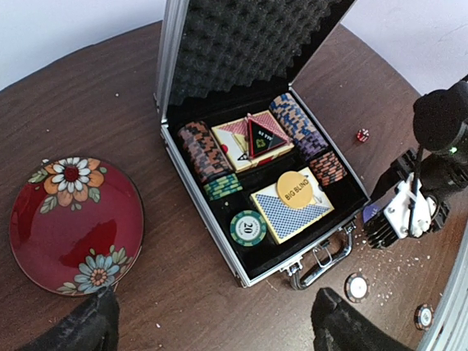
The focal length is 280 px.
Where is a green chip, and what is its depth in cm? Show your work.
Pixel: (248, 224)
Opposite edges: (248, 210), (248, 246)
Apparent size = 246 - 210 = 36 px
Real size ≈ 4.0 cm
Distance from the camera = focal length * real size / apparent size = 280 * 4.0 / 36 = 31.1 cm
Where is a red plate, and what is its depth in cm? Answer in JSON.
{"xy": [77, 225], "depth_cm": 27.1}
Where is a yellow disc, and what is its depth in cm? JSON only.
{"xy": [293, 187], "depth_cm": 31.4}
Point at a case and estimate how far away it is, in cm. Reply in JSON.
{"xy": [247, 20], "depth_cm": 23.5}
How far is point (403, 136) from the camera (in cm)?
44.9
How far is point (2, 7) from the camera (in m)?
0.260
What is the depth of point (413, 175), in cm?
25.0
